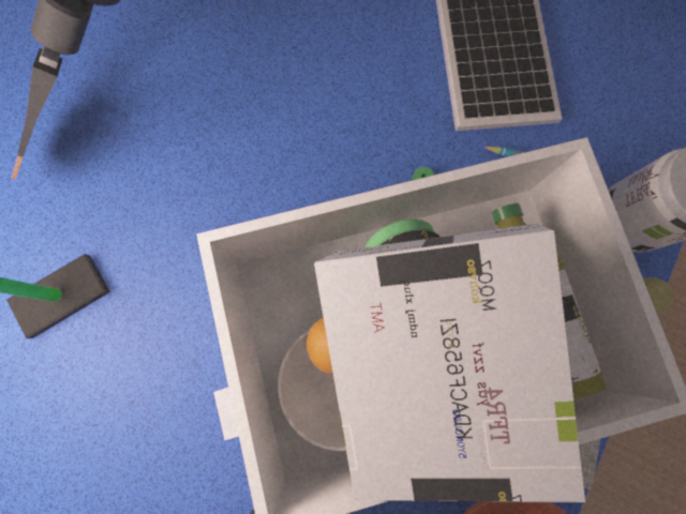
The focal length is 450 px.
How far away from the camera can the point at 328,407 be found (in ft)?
1.617

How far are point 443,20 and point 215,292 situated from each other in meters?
0.449

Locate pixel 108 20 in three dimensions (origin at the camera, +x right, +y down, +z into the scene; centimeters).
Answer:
(-30.3, -30.6, 58.9)

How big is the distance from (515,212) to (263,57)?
0.368 meters

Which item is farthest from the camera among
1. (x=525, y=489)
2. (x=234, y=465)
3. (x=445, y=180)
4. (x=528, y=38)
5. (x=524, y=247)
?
(x=528, y=38)

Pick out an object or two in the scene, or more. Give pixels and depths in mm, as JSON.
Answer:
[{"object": "box", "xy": [453, 368], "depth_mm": 322}]

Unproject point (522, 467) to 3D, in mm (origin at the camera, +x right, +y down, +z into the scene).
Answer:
(126, 148, 320)

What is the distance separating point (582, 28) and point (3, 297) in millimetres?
786

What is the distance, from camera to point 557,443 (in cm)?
31.2

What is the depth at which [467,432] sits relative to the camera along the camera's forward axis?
32.6 centimetres

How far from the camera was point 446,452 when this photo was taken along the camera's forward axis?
332 mm

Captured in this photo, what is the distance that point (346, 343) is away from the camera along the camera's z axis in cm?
33.9

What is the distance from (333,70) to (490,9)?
0.215 meters

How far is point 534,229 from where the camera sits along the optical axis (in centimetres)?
31.4

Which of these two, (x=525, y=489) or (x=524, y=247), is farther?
(x=525, y=489)

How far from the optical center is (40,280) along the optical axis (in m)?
0.509

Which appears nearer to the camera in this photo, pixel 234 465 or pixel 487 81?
pixel 234 465

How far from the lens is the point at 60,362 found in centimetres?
50.5
